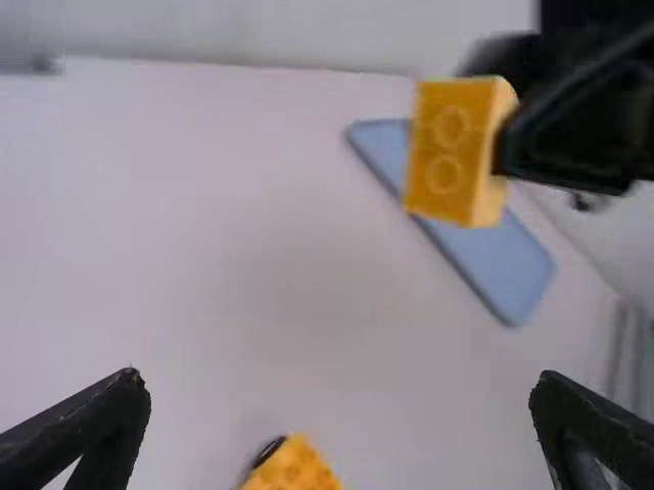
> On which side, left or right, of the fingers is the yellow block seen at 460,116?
Right!
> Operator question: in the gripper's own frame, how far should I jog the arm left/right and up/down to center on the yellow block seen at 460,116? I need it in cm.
The gripper should go 3.9 centimetres to the right and 5.5 centimetres up.
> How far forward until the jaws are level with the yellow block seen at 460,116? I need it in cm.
The yellow block seen at 460,116: 6.3 centimetres.
